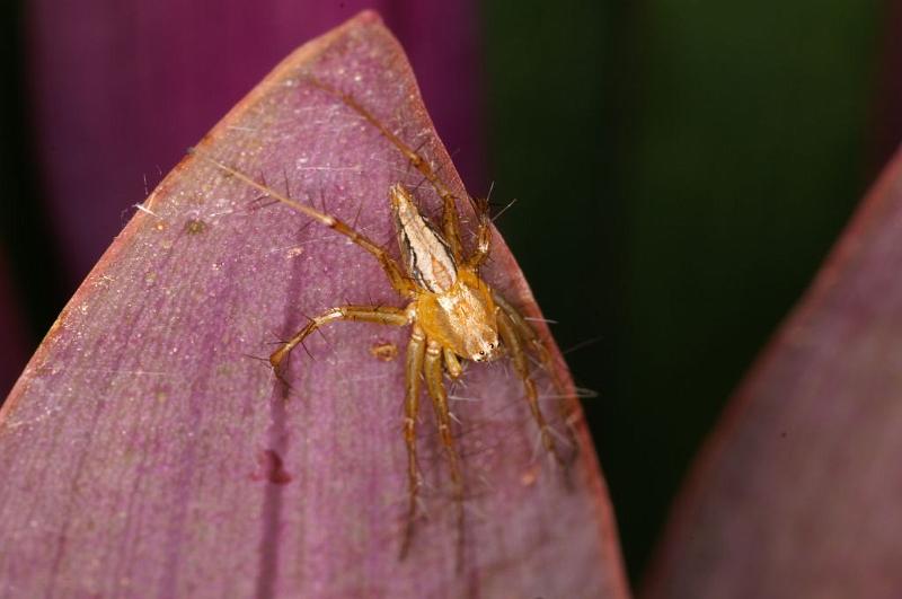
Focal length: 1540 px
Q1. Give an estimate of the overall length of the spider at (430, 307).
A1. around 1.9 centimetres

